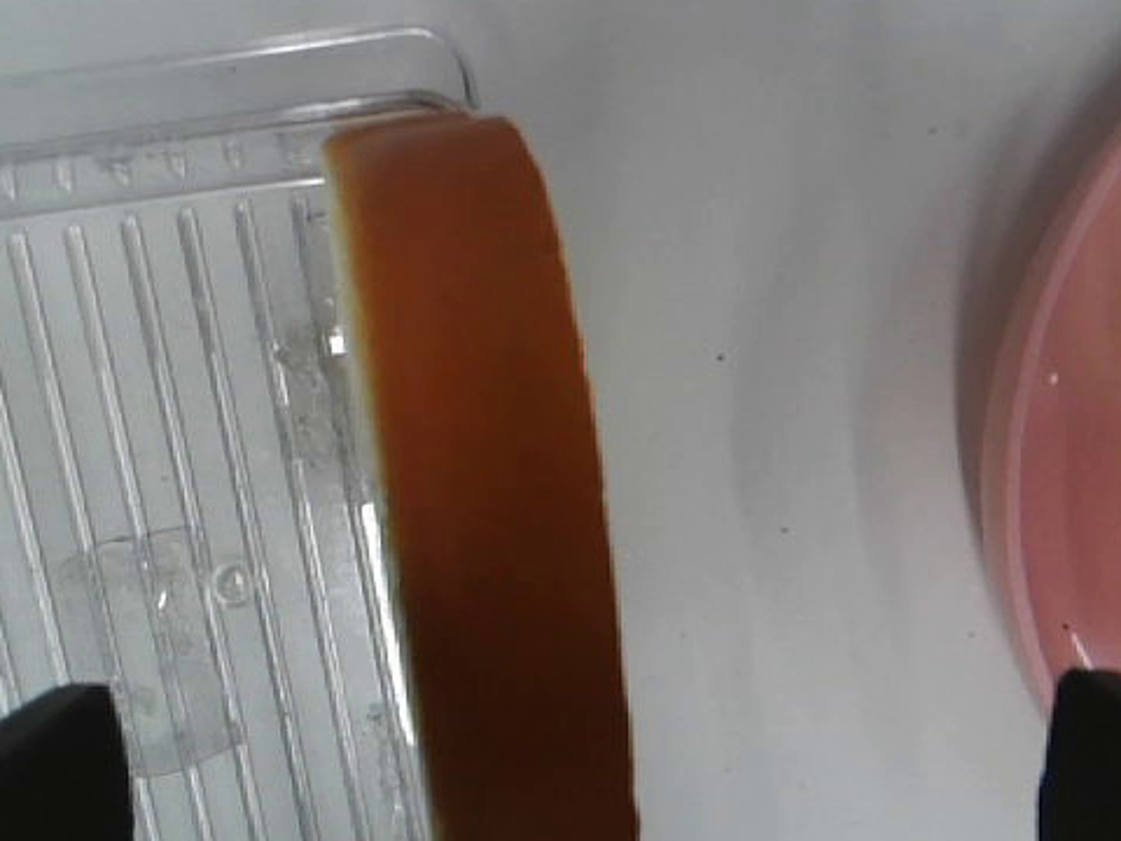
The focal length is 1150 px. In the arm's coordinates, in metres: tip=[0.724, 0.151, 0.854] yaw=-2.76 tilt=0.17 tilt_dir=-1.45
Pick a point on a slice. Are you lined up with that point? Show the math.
Slice: at (510, 648)
Where the gripper would land: (585, 759)
Offset right in the picture ≈ -0.008 m
Offset up in the picture ≈ 0.016 m
Picture right, in the arm's axes = (cos(yaw), sin(yaw)) = (cos(-2.76), sin(-2.76)) = (-0.928, -0.372)
Picture up, in the arm's axes = (-sin(yaw), cos(yaw)) = (0.372, -0.928)
Move = offset right × picture right + offset up × picture up = -0.008 × (-0.928, -0.372) + 0.016 × (0.372, -0.928) = (0.013, -0.012) m
Target = tip + move = (0.724, 0.151) + (0.013, -0.012) = (0.737, 0.139) m
Distance to move = √(0.013² + (-0.012)²) = 0.018 m
Lined up (within 0.02 m)? 0.018 < 0.02, so yes
